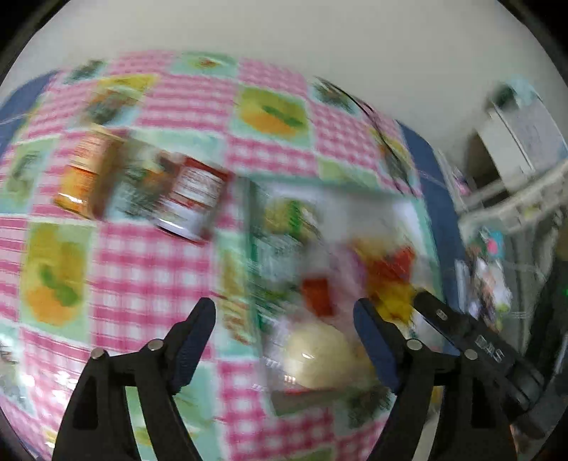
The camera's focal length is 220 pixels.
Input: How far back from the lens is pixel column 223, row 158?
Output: 22.9 centimetres.
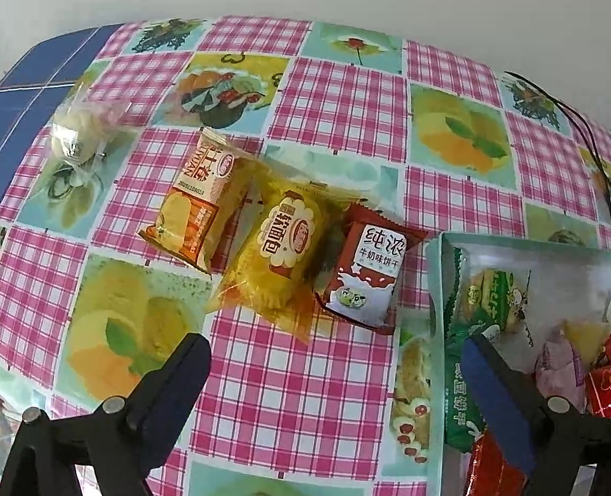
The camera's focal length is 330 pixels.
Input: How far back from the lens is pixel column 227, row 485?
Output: 16.4 centimetres.
